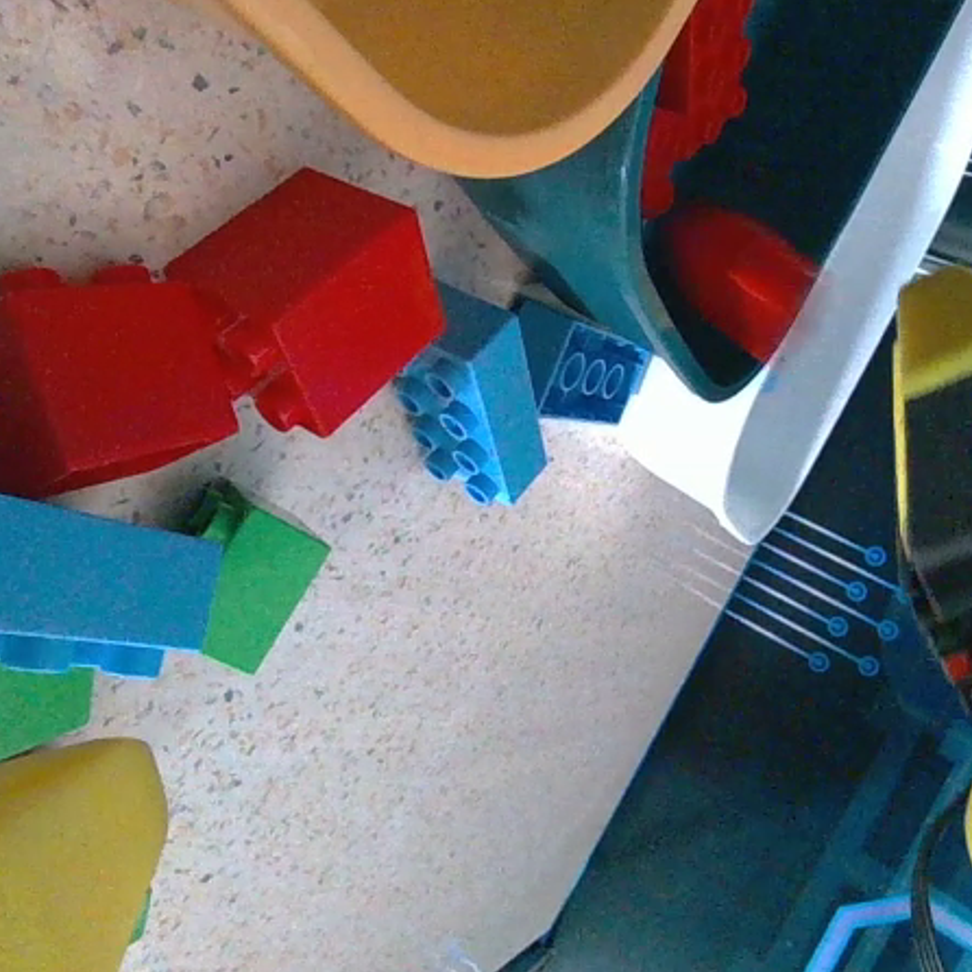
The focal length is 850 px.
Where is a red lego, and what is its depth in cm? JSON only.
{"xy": [317, 284], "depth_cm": 15.3}
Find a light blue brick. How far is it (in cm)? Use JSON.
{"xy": [467, 393], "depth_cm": 21.4}
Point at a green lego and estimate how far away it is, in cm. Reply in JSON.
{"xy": [273, 561], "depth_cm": 17.5}
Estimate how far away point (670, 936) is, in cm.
77.1
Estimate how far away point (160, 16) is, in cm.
13.9
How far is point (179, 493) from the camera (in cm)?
18.6
